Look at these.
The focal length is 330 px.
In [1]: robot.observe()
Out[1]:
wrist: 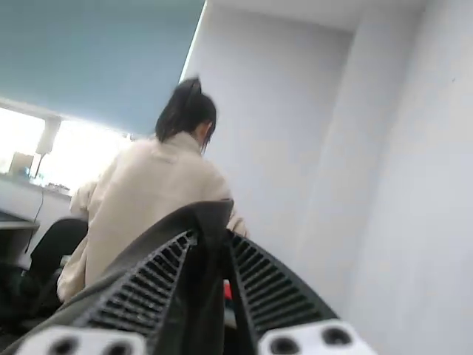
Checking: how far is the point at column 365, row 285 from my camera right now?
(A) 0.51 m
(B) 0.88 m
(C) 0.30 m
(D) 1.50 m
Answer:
D
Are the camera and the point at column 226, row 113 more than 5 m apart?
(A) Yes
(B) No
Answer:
B
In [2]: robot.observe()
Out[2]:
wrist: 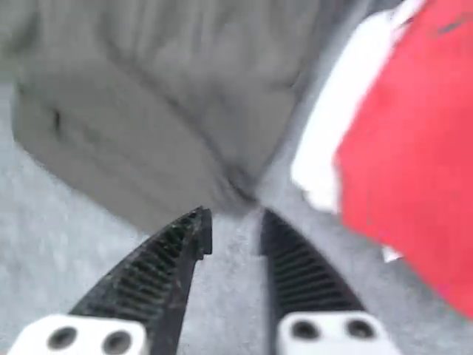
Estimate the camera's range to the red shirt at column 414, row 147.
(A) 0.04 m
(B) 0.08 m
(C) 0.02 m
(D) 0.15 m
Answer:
D
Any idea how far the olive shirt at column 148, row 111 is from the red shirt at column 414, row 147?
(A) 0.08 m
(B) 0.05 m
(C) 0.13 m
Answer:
C
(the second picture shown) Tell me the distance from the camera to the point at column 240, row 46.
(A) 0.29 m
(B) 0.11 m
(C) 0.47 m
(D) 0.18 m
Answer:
D
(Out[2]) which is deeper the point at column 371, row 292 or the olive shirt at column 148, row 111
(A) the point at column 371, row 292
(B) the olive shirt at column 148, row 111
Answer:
A
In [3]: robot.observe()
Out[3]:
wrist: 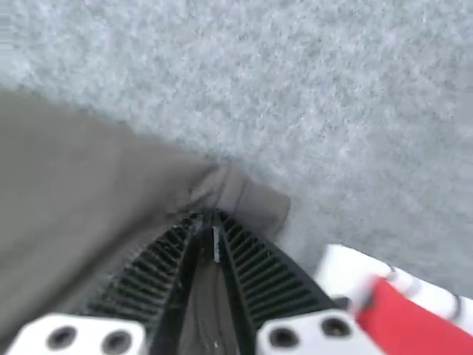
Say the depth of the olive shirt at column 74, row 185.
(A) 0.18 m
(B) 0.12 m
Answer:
B
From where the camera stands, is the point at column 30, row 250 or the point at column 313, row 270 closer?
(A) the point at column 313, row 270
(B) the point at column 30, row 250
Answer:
B
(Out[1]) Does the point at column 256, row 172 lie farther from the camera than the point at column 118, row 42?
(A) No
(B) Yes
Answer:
A
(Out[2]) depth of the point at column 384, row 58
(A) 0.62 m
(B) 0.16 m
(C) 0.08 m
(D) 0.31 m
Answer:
B
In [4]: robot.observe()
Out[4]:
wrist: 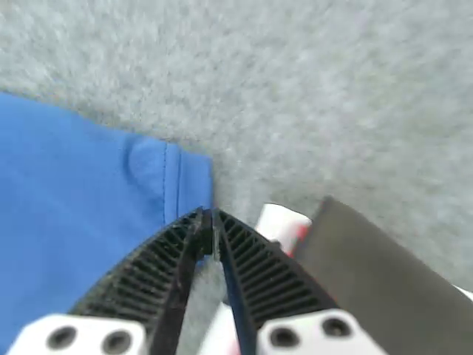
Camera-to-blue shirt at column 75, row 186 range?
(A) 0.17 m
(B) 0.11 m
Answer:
A
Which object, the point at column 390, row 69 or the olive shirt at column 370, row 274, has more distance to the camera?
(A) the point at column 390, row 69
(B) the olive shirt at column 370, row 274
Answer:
A
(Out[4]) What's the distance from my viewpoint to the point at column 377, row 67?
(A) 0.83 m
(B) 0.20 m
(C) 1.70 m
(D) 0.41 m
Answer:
B
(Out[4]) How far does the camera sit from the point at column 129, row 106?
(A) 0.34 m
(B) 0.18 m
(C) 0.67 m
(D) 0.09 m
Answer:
B
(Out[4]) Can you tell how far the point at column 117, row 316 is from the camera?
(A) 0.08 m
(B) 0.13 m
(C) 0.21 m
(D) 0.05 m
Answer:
A
